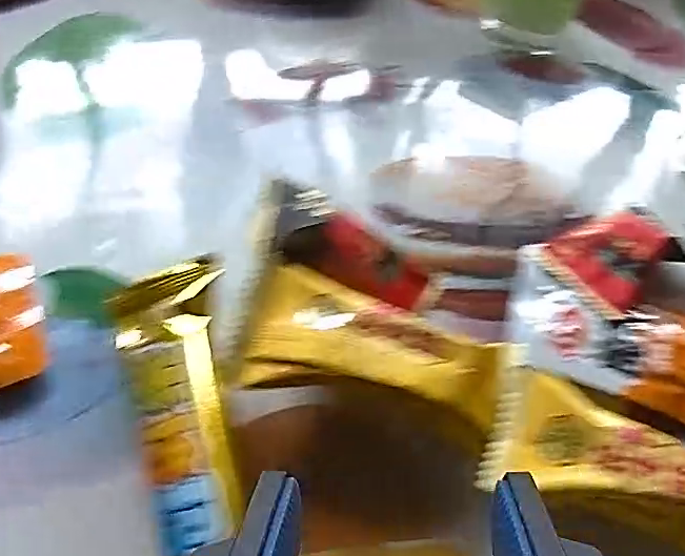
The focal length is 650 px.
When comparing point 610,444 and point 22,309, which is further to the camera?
point 22,309

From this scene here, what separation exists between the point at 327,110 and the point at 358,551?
0.584ft

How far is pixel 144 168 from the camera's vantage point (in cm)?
23.0

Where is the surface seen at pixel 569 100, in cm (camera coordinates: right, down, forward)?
(11.1, -9.0, 29.9)

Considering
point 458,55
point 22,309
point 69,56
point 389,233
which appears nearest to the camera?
point 22,309

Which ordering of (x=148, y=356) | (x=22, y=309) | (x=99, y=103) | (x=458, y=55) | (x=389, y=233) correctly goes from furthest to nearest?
1. (x=458, y=55)
2. (x=99, y=103)
3. (x=389, y=233)
4. (x=22, y=309)
5. (x=148, y=356)

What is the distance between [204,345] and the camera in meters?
0.158

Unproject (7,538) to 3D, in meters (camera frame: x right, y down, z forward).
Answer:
(-0.088, 0.065, 0.141)

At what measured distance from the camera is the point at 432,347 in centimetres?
16.7

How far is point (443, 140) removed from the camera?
0.262 meters

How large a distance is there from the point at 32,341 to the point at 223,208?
80mm

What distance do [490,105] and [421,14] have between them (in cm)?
8.8

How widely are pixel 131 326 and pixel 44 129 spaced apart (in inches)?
4.65

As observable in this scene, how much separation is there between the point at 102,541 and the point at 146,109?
0.172 meters

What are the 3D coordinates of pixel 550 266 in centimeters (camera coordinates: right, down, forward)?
(7.1, -0.5, 21.3)

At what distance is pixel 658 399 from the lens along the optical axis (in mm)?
185

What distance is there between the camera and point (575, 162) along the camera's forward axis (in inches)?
10.48

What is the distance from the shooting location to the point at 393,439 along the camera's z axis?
0.568ft

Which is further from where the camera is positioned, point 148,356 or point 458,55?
point 458,55

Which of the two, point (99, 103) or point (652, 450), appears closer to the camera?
point (652, 450)

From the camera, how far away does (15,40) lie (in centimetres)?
27.9

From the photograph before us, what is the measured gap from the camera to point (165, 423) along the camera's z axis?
14.4 centimetres

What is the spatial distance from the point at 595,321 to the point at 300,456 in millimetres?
104
